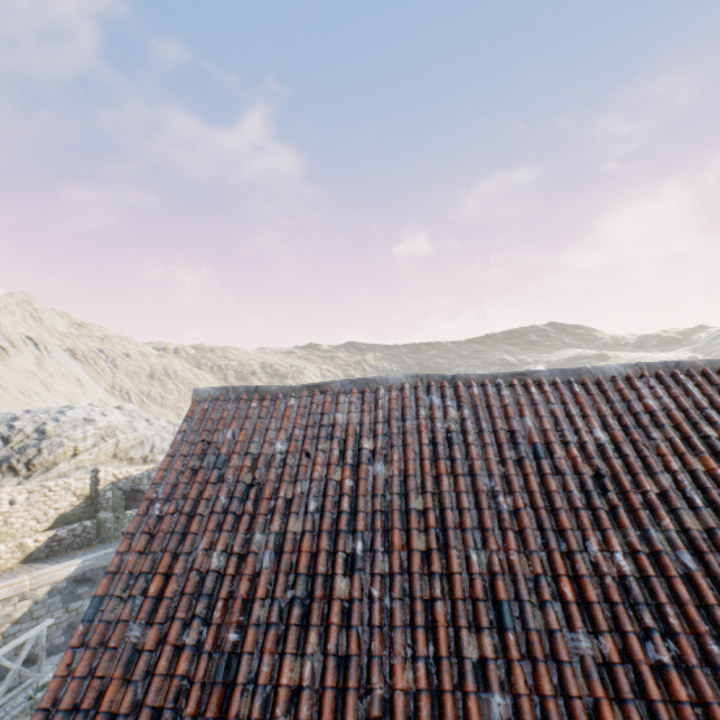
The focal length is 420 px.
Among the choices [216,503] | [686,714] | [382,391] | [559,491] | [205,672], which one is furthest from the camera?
[382,391]

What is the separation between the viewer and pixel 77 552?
17.5 m

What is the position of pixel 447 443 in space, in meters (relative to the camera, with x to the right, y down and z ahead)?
(1.07, 1.04, 5.16)

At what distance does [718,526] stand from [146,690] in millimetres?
5379

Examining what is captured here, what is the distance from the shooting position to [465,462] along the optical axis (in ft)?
16.1

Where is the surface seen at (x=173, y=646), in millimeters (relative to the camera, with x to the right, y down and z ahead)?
(-1679, 2590, 3711)

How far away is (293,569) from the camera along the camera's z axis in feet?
13.6

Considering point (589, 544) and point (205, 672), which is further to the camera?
point (589, 544)

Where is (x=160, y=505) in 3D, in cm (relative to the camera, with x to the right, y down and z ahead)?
(-237, 175, 490)

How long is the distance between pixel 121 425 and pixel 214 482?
1130 inches

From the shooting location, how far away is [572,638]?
11.3ft

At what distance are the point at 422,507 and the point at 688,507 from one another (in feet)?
8.58

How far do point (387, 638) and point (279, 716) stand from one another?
3.32 ft

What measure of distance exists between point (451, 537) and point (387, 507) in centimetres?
75

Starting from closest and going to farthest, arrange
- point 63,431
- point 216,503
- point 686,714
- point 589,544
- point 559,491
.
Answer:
point 686,714
point 589,544
point 559,491
point 216,503
point 63,431

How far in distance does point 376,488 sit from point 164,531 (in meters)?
2.43

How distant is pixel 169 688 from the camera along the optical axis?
346 centimetres

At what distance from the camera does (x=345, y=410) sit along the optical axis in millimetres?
5820

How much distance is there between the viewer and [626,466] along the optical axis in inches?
183

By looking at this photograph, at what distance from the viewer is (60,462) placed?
23395mm

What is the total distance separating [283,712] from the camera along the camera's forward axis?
3249mm

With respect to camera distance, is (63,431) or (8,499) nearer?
(8,499)
